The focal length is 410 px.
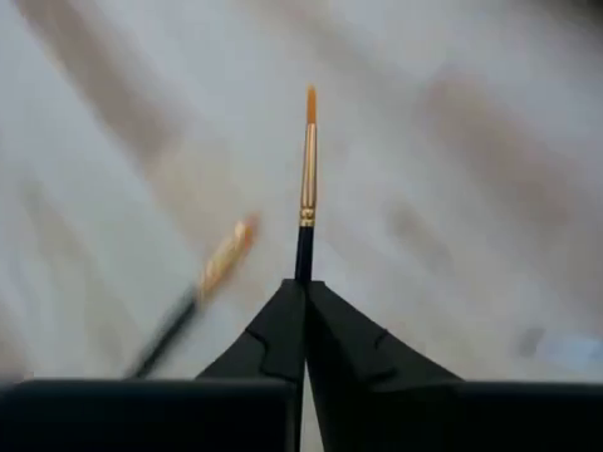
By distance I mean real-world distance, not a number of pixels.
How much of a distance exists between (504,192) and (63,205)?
20.9 centimetres

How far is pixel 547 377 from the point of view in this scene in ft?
0.54

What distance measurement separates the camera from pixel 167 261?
18.4cm

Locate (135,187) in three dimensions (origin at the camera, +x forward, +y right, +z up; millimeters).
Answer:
(196, -83, 19)

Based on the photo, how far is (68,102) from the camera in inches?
8.37

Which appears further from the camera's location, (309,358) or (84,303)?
(84,303)

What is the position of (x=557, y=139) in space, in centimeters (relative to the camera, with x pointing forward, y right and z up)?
(19.5, 11.5, 3.9)

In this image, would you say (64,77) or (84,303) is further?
(64,77)

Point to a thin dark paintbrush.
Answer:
(305, 188)

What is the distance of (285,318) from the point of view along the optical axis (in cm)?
8.1

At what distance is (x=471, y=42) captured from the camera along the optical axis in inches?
8.38

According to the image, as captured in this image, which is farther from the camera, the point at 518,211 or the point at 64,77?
the point at 64,77

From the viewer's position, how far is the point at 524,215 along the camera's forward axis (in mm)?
185

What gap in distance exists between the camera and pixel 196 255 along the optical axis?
0.604 feet

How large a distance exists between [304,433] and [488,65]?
19.0 cm

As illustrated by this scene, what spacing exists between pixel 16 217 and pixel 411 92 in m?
0.21

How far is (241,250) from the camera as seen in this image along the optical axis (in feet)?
0.60

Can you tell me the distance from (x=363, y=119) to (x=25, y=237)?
0.579 feet
